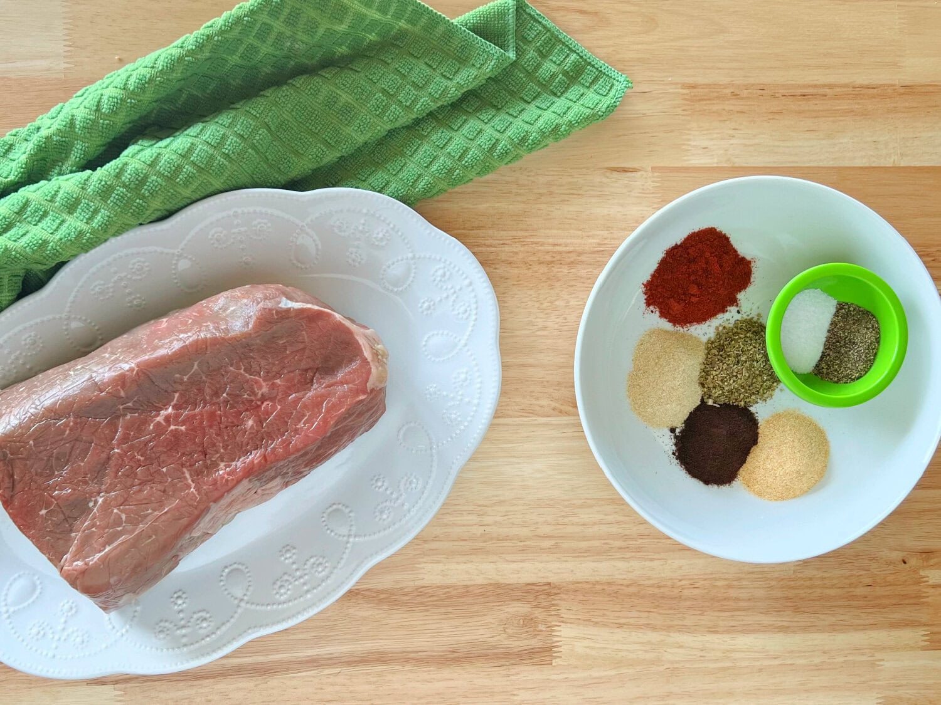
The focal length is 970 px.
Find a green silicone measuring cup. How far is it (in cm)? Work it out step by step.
Location: (850, 292)
Endpoints: (829, 405), (855, 264)
Size in pixels = √((855 - 829)² + (405 - 264)²) = 143 px
Physical size ≈ 7.1 cm
Depth = focal length × physical size / size in pixels = 970 × 7.1 / 143 = 48.2 cm
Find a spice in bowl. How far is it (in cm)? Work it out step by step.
Location: (697, 278)
Endpoints: (652, 309), (737, 250)
Size in pixels = √((737 - 652)² + (309 - 250)²) = 103 px
Physical size ≈ 5.3 cm
Depth = focal length × physical size / size in pixels = 970 × 5.3 / 103 = 49.9 cm
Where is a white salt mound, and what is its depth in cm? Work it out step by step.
Location: (805, 328)
Endpoints: (795, 371), (817, 289)
Size in pixels = √((817 - 795)² + (371 - 289)²) = 85 px
Physical size ≈ 4.4 cm
Depth = focal length × physical size / size in pixels = 970 × 4.4 / 85 = 50.2 cm
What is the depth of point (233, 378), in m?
0.443
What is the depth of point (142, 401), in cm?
43.5
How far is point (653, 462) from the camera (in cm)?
51.8
